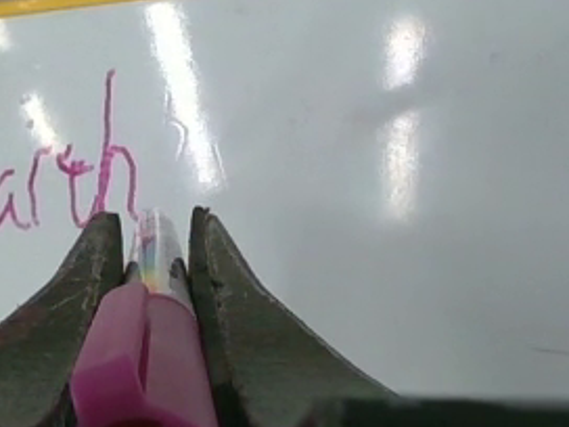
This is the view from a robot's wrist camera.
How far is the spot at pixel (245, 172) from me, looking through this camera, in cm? 25.0 centimeters.
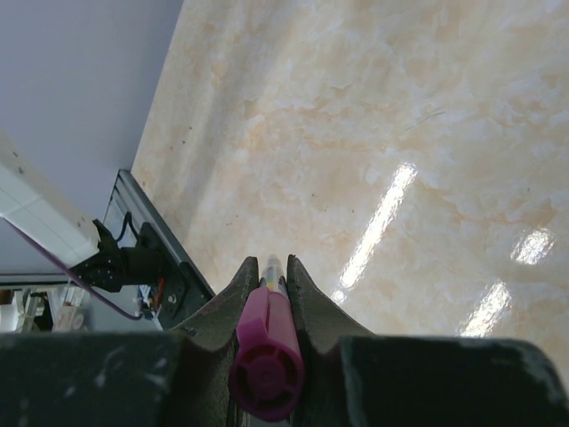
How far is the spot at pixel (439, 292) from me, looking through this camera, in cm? 27.1 centimeters.
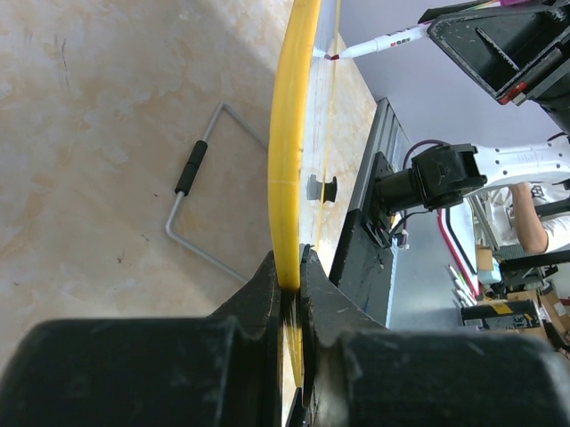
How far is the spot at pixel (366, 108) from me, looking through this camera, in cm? 67.1 centimeters.
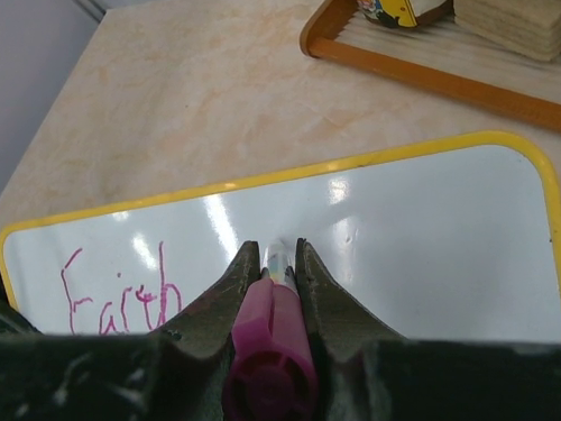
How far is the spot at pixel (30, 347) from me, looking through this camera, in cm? 3.9 centimeters.
